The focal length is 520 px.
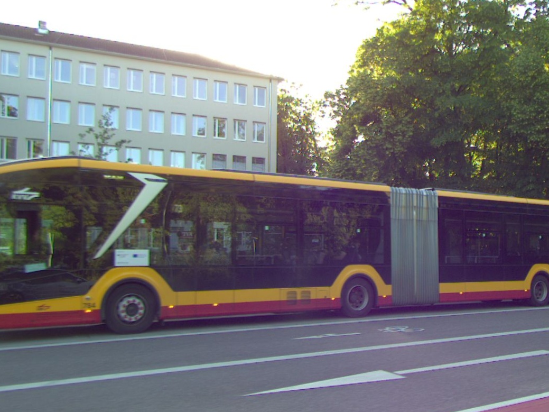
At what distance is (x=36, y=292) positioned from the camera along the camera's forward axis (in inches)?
382

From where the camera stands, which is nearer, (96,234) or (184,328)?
(184,328)

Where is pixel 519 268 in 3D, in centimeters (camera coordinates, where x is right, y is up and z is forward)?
(735, -178, 1472)

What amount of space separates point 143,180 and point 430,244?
24.4 feet

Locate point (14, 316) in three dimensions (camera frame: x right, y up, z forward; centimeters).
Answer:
(-442, -184, 956)

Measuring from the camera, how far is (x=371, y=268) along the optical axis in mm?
12637

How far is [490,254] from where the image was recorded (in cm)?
1458

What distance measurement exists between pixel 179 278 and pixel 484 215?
887cm

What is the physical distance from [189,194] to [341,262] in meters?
3.82

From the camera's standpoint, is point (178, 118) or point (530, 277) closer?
point (530, 277)

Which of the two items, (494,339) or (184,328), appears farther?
(184,328)

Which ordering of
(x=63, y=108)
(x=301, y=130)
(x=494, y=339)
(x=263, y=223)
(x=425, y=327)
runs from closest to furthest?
(x=494, y=339)
(x=425, y=327)
(x=263, y=223)
(x=63, y=108)
(x=301, y=130)

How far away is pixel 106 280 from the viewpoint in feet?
33.4

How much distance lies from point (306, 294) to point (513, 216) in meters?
7.46

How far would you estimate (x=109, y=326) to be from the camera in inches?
418

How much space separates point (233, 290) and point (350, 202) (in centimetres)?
352

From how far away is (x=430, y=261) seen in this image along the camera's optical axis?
13504mm

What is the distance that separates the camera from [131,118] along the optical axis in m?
51.6

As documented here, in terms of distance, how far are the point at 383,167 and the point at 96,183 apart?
18.0 meters

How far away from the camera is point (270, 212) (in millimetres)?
14032

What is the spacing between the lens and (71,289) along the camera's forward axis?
995 centimetres

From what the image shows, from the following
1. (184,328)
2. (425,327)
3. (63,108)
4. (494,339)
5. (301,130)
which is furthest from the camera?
(301,130)

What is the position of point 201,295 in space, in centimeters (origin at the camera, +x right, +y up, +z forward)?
(-146, -176, 1089)
